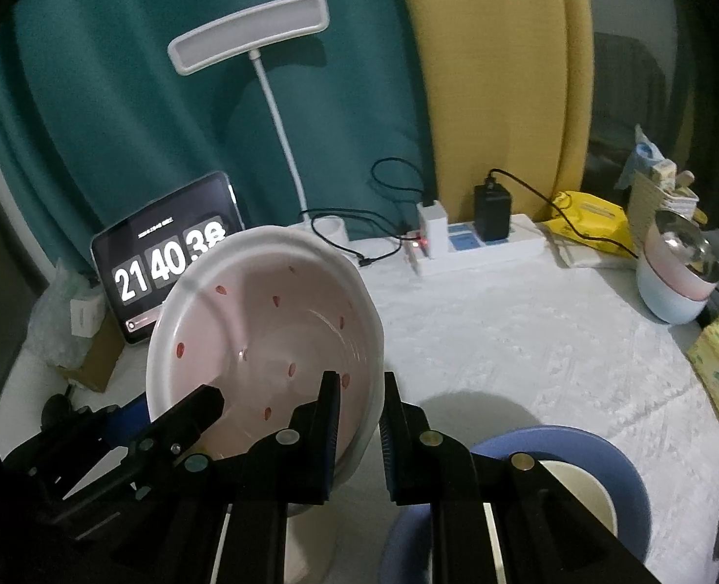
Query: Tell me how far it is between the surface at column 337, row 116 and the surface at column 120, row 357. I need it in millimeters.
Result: 476 mm
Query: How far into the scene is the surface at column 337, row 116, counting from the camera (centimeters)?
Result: 31.5 cm
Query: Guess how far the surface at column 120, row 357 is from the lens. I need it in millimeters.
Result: 361 mm
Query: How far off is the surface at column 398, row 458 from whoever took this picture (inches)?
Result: 2.8 in
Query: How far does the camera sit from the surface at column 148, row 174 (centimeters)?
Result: 33.2 cm
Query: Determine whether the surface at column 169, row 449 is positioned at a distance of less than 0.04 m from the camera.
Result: No
